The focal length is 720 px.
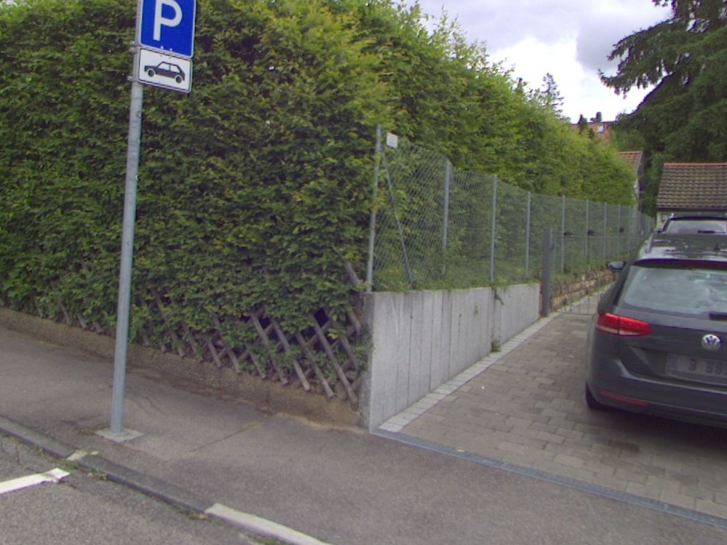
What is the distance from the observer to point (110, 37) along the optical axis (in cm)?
610

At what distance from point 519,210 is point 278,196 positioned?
7.75 m

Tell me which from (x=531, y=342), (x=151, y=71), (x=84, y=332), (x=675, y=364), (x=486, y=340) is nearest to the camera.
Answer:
(x=151, y=71)

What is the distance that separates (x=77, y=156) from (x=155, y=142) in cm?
83

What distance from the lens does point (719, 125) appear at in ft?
102

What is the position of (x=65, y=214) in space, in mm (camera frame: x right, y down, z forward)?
(-2883, -541, 6676)

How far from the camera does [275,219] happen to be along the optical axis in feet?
18.6

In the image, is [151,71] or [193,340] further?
[193,340]

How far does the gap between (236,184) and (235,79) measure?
2.73ft

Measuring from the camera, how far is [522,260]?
12.8 meters

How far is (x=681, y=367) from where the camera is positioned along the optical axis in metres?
5.43

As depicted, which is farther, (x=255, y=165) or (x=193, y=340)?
(x=193, y=340)

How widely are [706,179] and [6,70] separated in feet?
95.0

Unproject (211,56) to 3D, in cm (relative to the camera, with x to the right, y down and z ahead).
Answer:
(-132, -180, 607)

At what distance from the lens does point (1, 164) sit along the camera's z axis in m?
6.95

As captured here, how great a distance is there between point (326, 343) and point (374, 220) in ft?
3.28

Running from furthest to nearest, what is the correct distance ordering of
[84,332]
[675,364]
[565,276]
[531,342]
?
[565,276] → [531,342] → [84,332] → [675,364]

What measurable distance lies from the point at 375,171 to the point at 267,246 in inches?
40.6

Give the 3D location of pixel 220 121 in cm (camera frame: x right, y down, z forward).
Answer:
(-119, -121, 584)

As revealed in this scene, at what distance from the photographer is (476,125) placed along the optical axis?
399 inches

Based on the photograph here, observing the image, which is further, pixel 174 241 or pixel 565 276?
pixel 565 276

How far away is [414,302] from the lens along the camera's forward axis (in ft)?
20.3

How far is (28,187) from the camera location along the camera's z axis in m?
6.71
